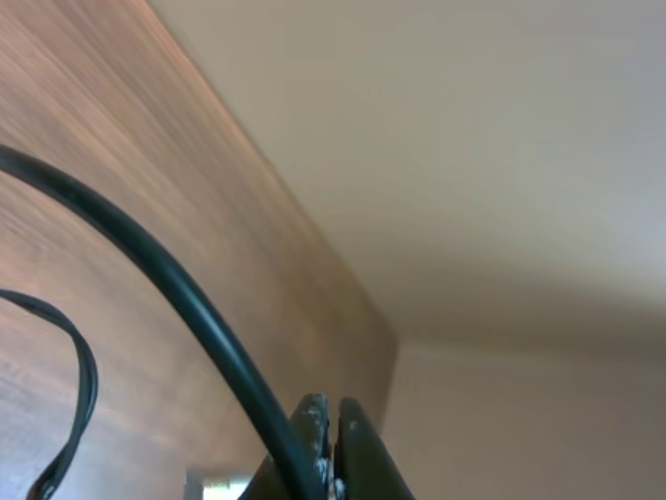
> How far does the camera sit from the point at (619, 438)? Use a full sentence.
The z-distance from the camera to the point at (619, 438) is 830 mm.
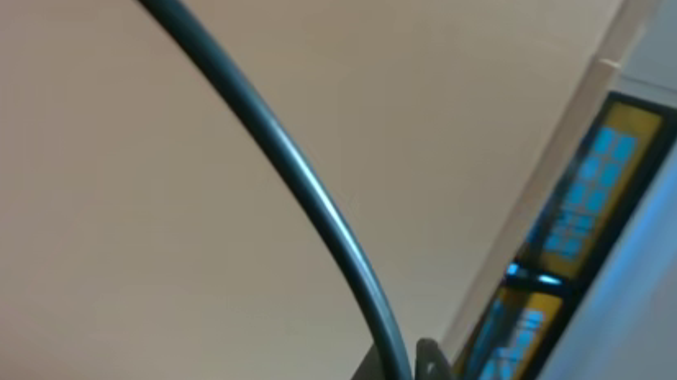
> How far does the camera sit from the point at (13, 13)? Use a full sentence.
The z-distance from the camera to the point at (13, 13) is 530 mm.
